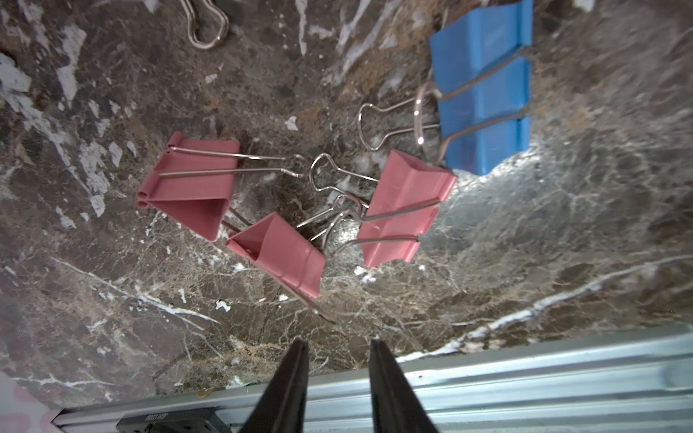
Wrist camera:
measured depth of the blue clip (centimetres)	8.5
offset from gripper axis to the blue clip (centimetres; count right and down as positive)	[5.1, -8.5]
